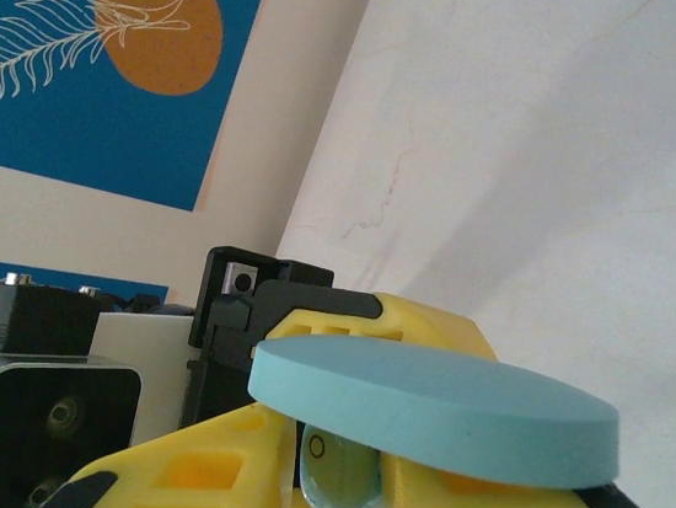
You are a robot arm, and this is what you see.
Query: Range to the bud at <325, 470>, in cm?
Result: approximately 8.5 cm
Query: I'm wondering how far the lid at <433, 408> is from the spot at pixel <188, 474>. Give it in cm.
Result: approximately 3.9 cm
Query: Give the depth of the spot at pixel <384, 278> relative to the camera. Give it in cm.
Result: approximately 54.4 cm
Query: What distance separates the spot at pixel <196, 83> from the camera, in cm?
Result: approximately 64.8 cm
